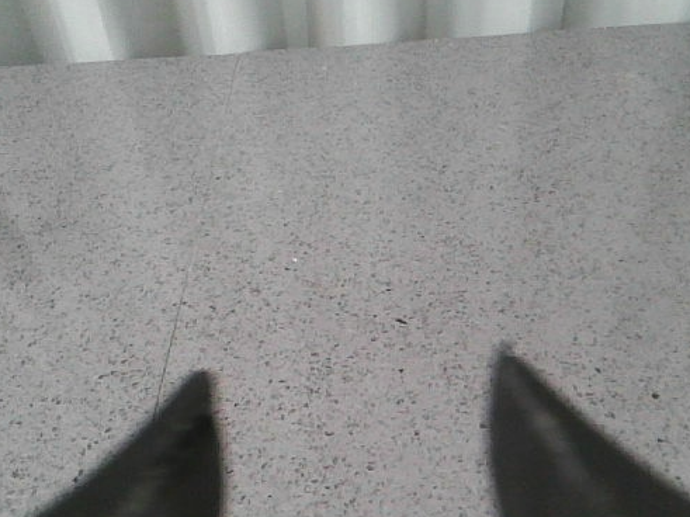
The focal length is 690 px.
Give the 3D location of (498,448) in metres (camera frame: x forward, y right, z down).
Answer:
(0.109, 0.024, 0.029)

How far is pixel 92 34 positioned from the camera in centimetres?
62.5

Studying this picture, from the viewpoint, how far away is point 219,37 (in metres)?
0.643

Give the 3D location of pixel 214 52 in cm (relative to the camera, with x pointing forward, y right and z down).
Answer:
(65.8, -12.6, -19.8)

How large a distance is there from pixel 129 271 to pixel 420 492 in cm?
21.9

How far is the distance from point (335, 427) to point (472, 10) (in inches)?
18.26

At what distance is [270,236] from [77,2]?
13.07 inches

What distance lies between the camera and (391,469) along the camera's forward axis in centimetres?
31.0

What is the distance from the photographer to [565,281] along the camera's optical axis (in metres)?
0.394

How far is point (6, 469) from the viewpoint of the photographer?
0.320m

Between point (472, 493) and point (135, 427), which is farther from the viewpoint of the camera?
point (135, 427)

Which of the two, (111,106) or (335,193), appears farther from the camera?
(111,106)

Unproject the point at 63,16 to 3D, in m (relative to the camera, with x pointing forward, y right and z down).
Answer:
(0.625, -0.257, -0.221)

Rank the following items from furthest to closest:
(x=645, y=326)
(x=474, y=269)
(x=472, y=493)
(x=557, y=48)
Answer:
(x=557, y=48), (x=474, y=269), (x=645, y=326), (x=472, y=493)

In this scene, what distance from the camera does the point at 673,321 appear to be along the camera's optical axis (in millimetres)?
368

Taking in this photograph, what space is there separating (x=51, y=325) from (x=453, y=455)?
0.229 m

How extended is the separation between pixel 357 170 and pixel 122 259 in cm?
17.0

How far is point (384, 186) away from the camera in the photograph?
473mm

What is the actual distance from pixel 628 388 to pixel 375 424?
0.122m

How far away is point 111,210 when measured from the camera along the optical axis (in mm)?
466

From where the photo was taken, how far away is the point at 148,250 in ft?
1.417

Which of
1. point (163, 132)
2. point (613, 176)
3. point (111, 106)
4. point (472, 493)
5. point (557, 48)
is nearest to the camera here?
point (472, 493)

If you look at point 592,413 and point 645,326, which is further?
point 645,326
